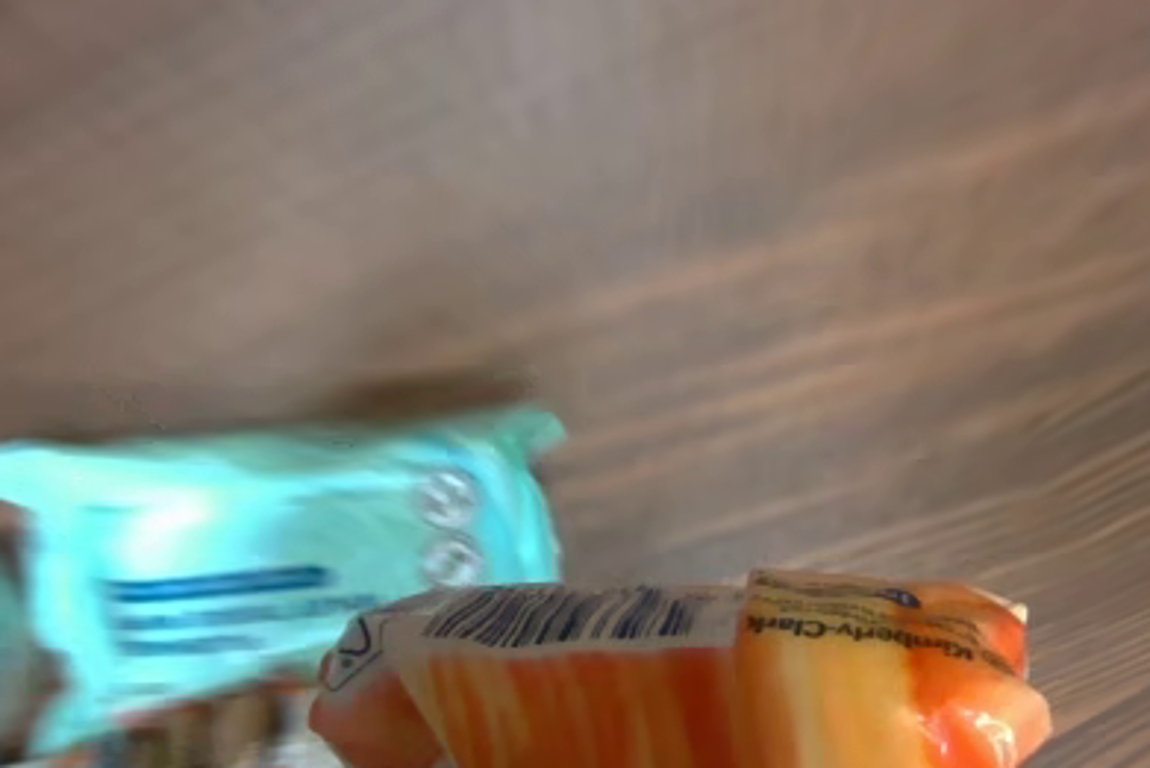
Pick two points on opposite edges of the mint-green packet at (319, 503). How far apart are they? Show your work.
Real span ~ 12.3 cm
Edges: (30, 593), (558, 430)
Span in the image = sqrt((558 - 30)**2 + (593 - 430)**2) = 553 px
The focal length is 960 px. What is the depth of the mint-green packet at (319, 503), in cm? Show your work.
Depth = focal length * real span / span in the image = 960 * 12.3 / 553 = 21.4 cm
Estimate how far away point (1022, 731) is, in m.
0.084
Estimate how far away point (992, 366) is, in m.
0.254
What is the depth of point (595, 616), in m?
0.087
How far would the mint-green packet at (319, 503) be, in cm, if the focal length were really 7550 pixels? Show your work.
Depth = focal length * real span / span in the image = 7550 * 12.3 / 553 = 167.9 cm
